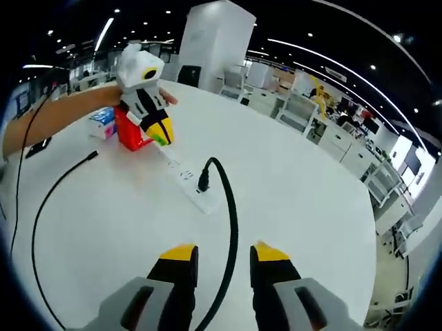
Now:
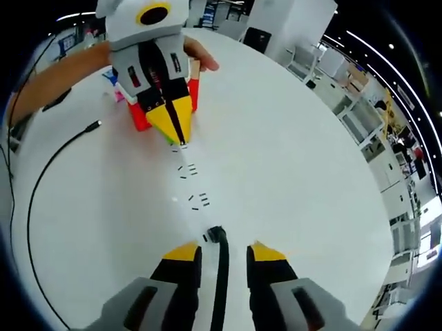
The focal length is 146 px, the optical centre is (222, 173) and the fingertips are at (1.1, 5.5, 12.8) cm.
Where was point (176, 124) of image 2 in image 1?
[165, 132]
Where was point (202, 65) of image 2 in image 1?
[167, 102]
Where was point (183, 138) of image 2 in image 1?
[169, 141]
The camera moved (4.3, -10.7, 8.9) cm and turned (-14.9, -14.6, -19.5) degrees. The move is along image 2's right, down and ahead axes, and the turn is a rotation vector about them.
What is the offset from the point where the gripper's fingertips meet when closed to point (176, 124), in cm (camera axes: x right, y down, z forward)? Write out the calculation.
In image 1: (165, 132)
Lens distortion: small
With the camera's turn undone = (165, 132) rotated by (14.9, 14.6, 19.5) degrees = (224, 79)
Shift in x = 224 - 176 = 48 px
Pixels from centre = 224 - 222 = 2 px
Depth = (focal length · move right - pixels from centre · move ahead) / shift = (146 · 4.3 - 2 · 8.9) / 48 = (627.8 - 17.8) / 48 = 610 / 48 = 12.7 cm
Right of the camera ≈ -4.3 cm
Down from the camera ≈ -4.7 cm
Offset = (right, down, depth) - fingertips = (-4.3, -4.7, 12.7) - (1.1, 5.5, 12.8) = (-5.4, -10.2, -0.1) cm
Between the fingers? no
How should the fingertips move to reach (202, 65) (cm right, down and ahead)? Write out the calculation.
In image 1: (167, 102)
Lens distortion: too large to triangulate
Estimated depth ≈ 15.6 cm
Right of the camera ≈ -2.7 cm
Down from the camera ≈ -14.6 cm
Offset = (right, down, depth) - fingertips = (-2.7, -14.6, 15.6) - (1.1, 5.5, 12.8) = (-3.8, -20.1, 2.8) cm
Between the fingers? no
